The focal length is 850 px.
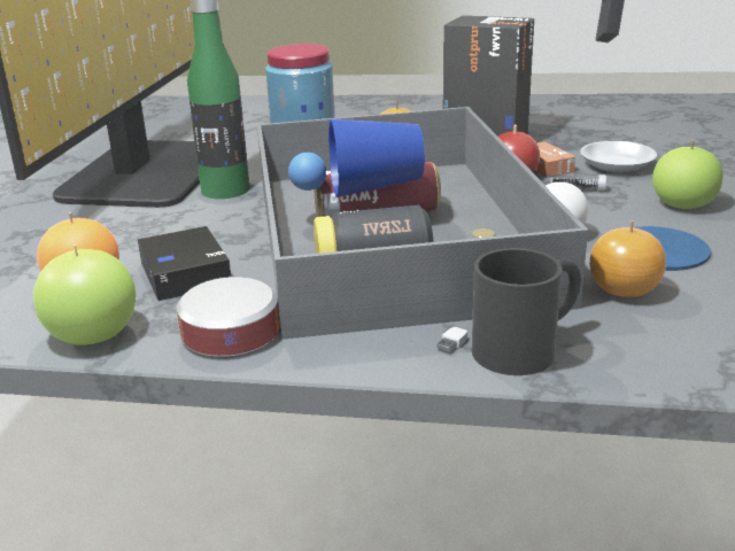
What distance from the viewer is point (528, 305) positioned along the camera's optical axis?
62.7cm

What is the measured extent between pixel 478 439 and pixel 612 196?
120.2 cm

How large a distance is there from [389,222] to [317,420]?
146.2cm

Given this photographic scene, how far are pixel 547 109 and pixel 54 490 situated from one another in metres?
1.406

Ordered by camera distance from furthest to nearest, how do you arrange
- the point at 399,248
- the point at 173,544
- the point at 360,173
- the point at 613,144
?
the point at 173,544 > the point at 613,144 > the point at 360,173 > the point at 399,248

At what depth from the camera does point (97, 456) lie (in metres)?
2.040

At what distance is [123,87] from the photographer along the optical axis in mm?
1003

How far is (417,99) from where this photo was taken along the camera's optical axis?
1.359 meters

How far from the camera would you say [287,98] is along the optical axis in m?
1.042

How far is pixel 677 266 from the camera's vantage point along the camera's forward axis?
800 mm

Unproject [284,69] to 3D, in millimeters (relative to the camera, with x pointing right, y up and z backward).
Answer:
(-102, 253, -1032)

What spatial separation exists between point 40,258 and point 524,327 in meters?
0.441

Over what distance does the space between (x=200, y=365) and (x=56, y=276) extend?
0.450ft

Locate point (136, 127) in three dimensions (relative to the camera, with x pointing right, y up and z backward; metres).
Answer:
(-0.295, 0.188, -1.065)

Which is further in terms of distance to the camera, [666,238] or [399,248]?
[666,238]

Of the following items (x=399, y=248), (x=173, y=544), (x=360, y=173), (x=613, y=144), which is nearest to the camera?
(x=399, y=248)

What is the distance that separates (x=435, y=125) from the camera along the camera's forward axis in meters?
1.044

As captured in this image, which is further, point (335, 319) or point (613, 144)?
point (613, 144)

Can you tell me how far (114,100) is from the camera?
98.2cm

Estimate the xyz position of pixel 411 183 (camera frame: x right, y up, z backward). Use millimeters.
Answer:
(47, 99, -906)

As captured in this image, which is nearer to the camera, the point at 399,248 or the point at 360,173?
the point at 399,248

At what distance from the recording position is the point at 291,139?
102.3 centimetres

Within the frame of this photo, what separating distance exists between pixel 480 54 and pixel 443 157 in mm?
136
